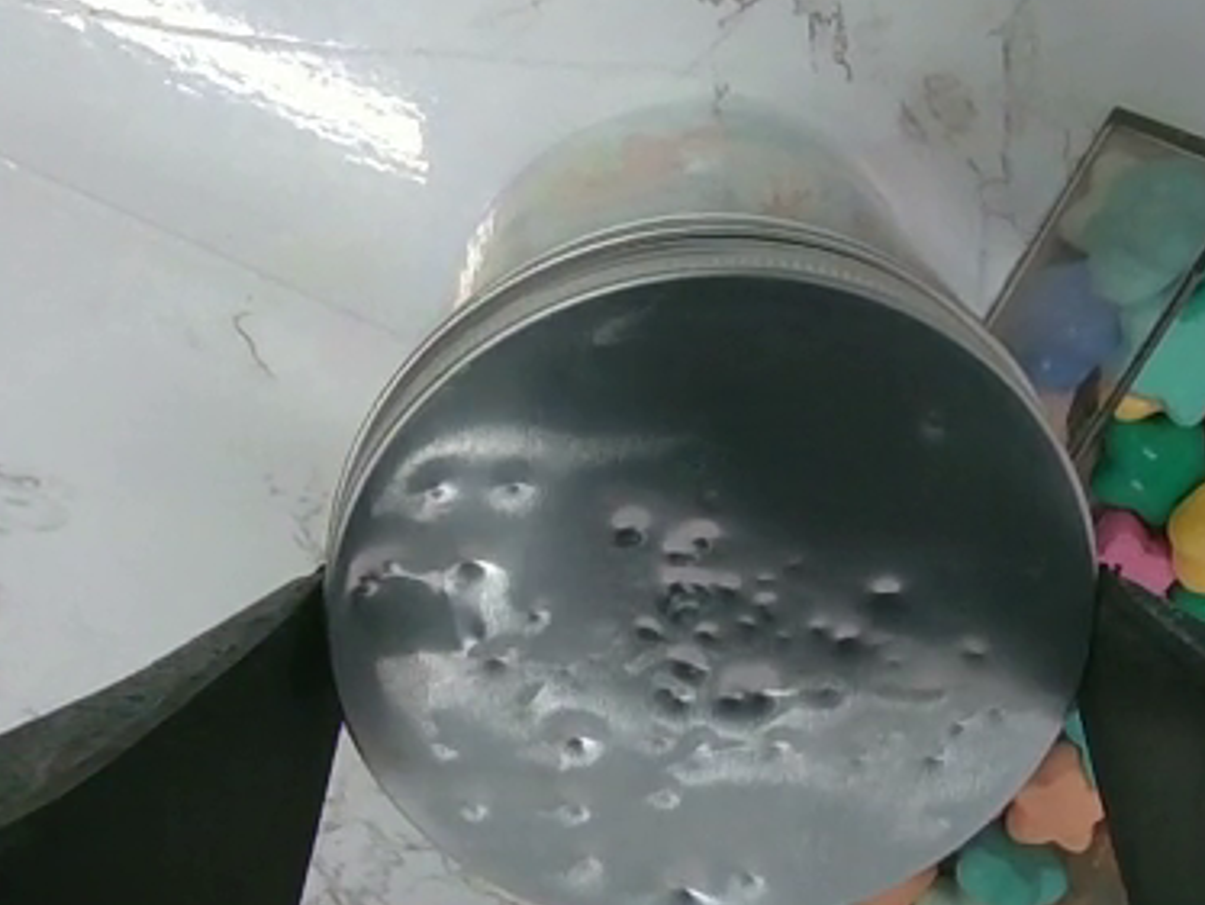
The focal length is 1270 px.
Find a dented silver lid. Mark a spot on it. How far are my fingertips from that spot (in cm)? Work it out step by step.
Where the fingertips would meet: at (709, 617), depth ≈ 14.9 cm
Dented silver lid: at (716, 584), depth ≈ 12.9 cm
Forward = object depth - fingertip depth = 12.9 - 14.9 = -2.0 cm
Right of the fingertips ≈ 0.1 cm
Down from the fingertips ≈ -0.6 cm
Straight-line distance = √(forward² + right² + down²) = √((-2.0)² + 0.1² + (-0.6)²) = 2.1 cm
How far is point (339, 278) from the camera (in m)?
0.223
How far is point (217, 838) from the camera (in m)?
0.111
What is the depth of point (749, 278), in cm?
11.9
